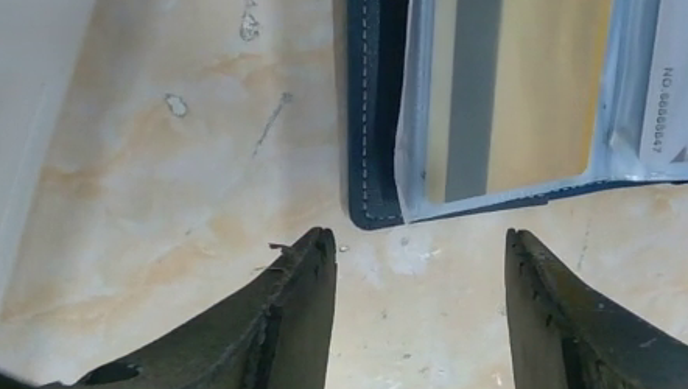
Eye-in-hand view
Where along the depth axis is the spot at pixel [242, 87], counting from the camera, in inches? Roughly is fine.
6 inches
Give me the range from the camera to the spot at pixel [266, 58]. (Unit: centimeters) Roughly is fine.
16 centimeters
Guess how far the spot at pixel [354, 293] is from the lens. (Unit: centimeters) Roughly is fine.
19 centimeters
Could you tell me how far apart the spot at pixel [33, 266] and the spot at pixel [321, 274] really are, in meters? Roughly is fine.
0.08 meters
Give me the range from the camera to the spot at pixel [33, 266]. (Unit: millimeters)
164 millimeters
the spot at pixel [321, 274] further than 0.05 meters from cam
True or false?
true
